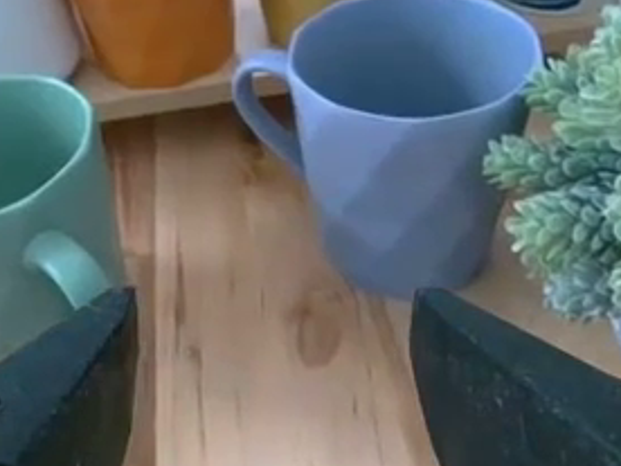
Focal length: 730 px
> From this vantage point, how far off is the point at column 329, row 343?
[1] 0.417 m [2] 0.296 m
[2] 0.296 m
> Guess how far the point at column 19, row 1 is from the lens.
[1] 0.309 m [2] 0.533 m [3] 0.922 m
[1] 0.309 m
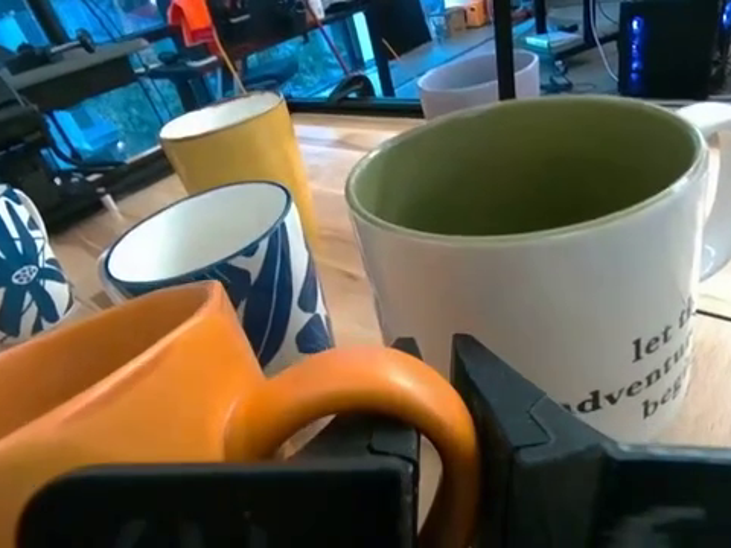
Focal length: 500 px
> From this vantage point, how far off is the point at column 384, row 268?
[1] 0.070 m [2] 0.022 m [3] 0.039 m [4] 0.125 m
[4] 0.125 m
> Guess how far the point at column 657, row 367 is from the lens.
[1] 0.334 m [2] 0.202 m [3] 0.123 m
[3] 0.123 m
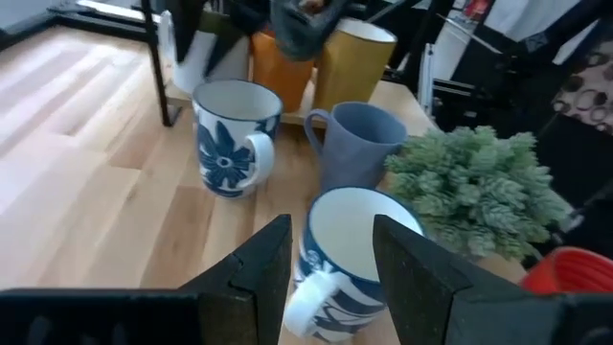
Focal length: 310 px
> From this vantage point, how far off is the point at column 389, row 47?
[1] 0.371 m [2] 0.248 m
[1] 0.371 m
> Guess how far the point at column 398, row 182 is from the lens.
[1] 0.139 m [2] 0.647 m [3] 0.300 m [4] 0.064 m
[3] 0.300 m
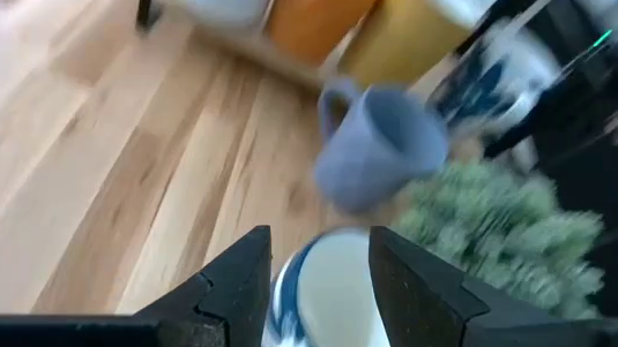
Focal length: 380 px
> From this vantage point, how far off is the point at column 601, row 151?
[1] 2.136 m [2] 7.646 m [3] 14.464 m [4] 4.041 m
[1] 2.136 m
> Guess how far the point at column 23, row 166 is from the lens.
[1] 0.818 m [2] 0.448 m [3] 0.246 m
[3] 0.246 m
